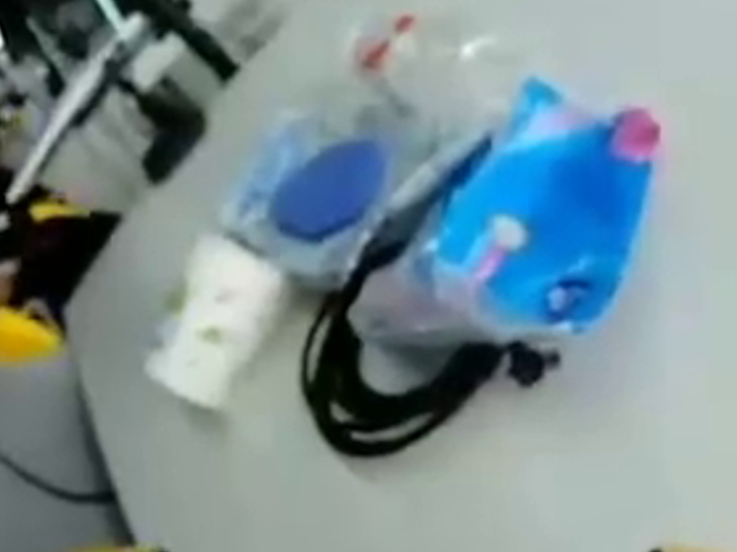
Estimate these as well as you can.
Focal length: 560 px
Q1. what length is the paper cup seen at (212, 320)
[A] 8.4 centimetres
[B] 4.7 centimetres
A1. [A] 8.4 centimetres

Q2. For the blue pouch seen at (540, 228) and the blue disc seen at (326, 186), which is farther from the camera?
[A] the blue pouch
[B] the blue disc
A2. [B] the blue disc

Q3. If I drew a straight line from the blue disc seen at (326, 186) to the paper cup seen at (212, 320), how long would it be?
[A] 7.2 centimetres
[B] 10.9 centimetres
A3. [B] 10.9 centimetres

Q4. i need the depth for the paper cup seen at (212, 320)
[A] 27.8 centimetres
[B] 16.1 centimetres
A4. [A] 27.8 centimetres

